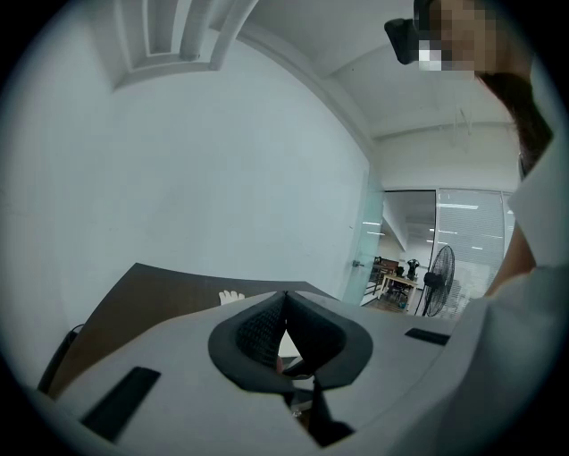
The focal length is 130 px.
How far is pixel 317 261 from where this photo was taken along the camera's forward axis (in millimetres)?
1222

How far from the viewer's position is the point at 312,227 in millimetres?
1131

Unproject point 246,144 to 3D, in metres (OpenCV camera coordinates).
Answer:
(-0.231, -0.504, 0.723)

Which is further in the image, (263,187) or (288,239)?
(288,239)

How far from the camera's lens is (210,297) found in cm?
51.7

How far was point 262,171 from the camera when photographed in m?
0.81

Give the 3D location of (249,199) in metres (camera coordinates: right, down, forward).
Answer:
(-0.210, -0.170, 0.791)

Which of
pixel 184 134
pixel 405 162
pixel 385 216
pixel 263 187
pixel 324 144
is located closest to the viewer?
pixel 184 134

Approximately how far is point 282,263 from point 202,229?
0.60m

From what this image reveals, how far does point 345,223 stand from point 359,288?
119.4 cm

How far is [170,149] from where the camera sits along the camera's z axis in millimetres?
496

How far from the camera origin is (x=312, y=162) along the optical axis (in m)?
1.05

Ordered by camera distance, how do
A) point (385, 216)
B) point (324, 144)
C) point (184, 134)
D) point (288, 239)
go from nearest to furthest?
point (184, 134), point (288, 239), point (324, 144), point (385, 216)

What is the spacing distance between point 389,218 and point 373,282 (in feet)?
6.82

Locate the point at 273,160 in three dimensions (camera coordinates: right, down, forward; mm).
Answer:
(-72, -452, 847)

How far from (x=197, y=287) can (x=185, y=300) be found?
131 millimetres

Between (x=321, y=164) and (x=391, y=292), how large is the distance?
4.99 metres

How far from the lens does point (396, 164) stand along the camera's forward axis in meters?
2.10

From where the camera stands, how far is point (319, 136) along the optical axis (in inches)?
42.42

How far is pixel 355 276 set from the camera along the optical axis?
171.2 cm

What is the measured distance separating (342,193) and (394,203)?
6.874ft

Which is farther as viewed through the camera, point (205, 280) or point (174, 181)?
point (205, 280)

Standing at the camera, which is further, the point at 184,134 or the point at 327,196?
the point at 327,196
